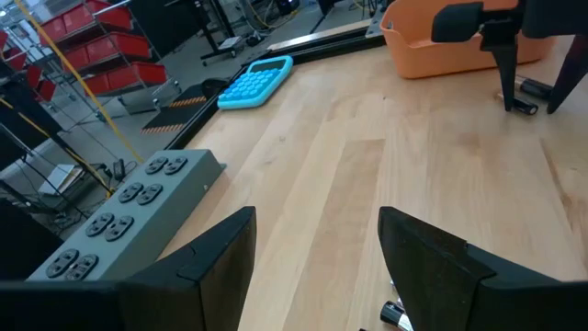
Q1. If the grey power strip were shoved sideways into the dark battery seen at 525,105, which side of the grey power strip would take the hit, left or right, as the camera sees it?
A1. right

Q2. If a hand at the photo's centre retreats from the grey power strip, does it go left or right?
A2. right

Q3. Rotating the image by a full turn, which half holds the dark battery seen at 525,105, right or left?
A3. right

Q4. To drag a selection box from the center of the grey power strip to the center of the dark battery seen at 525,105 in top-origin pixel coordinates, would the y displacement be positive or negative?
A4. negative

